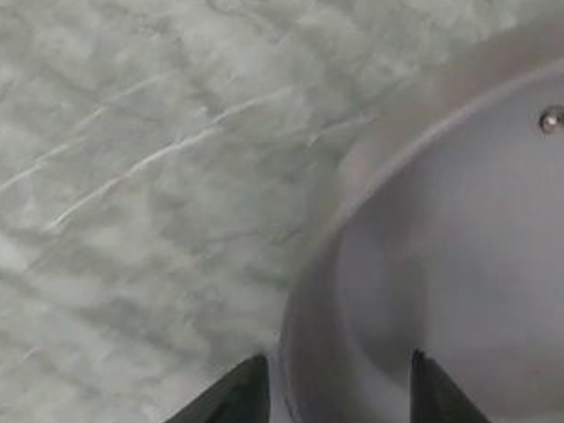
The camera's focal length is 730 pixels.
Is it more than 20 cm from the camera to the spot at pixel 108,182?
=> nope
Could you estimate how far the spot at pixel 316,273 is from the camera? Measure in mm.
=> 114 mm
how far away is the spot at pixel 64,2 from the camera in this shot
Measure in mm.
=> 122 mm
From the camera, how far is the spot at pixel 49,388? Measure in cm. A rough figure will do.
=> 15 cm
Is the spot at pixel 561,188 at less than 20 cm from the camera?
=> yep
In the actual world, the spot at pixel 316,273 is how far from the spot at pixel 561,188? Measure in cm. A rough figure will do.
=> 5 cm
